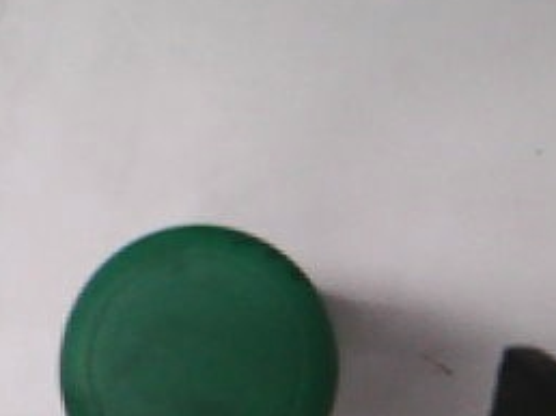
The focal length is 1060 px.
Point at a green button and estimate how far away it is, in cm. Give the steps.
Position in the image: (197, 348)
Edges: (61, 368), (337, 368)
Size in pixels = 337 − 61 = 276 px
Real size ≈ 3.8 cm
Depth = focal length × real size / size in pixels = 1060 × 3.8 / 276 = 14.6 cm
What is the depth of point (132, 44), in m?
0.237
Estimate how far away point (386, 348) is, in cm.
21.7
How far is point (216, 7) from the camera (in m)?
0.238
